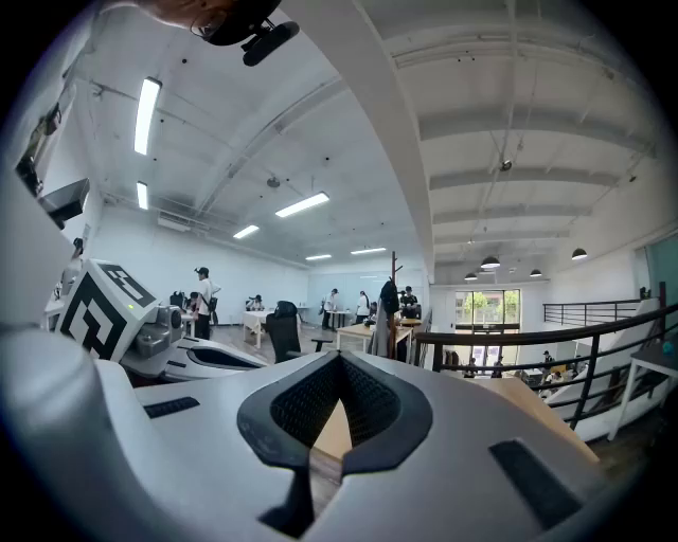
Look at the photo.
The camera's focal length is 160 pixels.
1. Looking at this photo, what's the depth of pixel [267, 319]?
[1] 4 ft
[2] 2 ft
[1]
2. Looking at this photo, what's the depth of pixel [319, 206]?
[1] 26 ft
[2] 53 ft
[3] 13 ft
[3]
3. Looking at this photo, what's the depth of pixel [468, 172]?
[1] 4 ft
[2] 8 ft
[2]
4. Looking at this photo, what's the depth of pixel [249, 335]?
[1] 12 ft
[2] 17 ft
[1]
